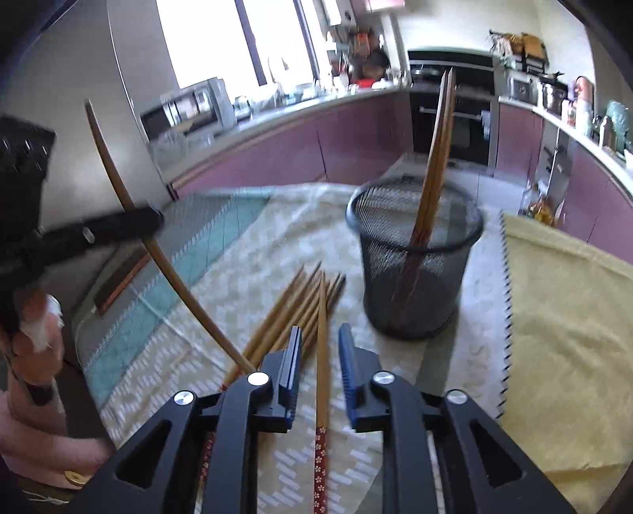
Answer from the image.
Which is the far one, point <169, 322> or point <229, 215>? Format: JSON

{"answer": "point <229, 215>"}

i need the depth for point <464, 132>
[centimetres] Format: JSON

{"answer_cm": 156.6}

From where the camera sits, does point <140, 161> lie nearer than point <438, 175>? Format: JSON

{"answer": false}

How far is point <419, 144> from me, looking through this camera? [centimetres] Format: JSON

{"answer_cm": 191.5}

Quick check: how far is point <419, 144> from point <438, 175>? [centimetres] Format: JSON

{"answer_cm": 228.8}

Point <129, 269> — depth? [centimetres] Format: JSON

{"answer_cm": 34.2}

